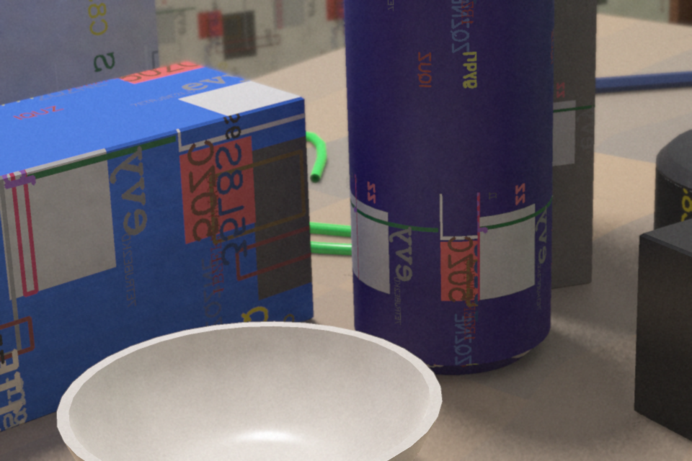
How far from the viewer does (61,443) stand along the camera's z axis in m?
0.484

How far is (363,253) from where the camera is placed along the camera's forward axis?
514 millimetres

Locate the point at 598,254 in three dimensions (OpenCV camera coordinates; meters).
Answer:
(0.088, 0.008, 0.604)

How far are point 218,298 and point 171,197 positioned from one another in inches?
1.55

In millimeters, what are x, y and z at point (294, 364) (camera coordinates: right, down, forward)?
(-14, 37, 481)

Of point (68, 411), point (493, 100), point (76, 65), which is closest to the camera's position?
point (68, 411)

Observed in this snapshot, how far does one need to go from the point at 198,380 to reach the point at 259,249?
0.069 meters

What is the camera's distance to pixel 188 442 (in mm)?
469

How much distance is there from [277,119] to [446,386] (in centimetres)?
9.6

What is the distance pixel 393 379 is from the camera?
0.463 metres

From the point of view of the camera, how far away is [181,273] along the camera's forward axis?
1.701 feet

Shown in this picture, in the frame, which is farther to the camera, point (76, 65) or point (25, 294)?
point (76, 65)

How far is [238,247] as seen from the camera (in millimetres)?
531

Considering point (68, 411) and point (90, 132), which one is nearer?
point (68, 411)

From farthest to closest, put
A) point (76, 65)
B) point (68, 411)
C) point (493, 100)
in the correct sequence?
point (76, 65)
point (493, 100)
point (68, 411)

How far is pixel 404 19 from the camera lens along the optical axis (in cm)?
47.6

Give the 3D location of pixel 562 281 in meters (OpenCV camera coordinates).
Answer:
(0.072, 0.017, 0.575)

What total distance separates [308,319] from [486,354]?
0.073m

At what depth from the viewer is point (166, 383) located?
1.556ft

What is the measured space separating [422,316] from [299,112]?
7.7 cm

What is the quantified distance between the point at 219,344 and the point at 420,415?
0.228 feet

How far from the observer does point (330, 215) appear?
0.650 meters
